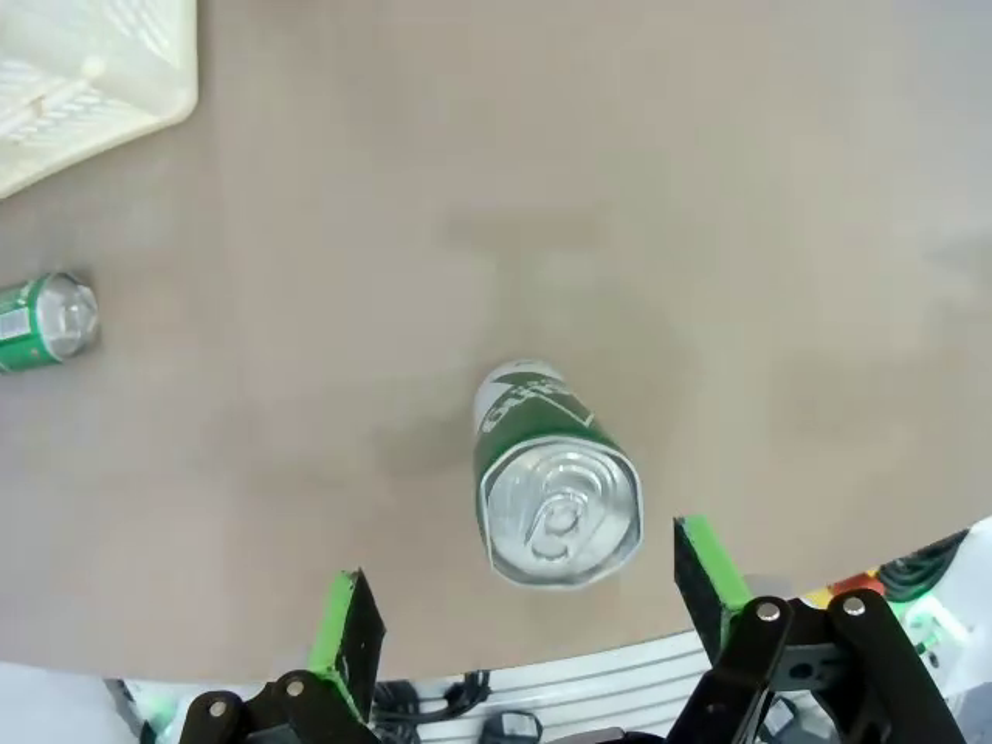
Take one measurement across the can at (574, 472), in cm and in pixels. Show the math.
True size ≈ 4.7 cm
Endpoints: (476, 478), (634, 469)
Size in the image = √((634 - 476)² + (478 - 469)²) = 158 px
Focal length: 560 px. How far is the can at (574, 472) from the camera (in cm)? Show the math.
Distance = focal length × true size / size in the image = 560 × 4.7 / 158 = 16.7 cm
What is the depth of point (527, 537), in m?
0.165
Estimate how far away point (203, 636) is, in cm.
30.9
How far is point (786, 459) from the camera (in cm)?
30.2
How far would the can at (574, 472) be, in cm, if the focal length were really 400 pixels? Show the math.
Distance = focal length × true size / size in the image = 400 × 4.7 / 158 = 11.9 cm
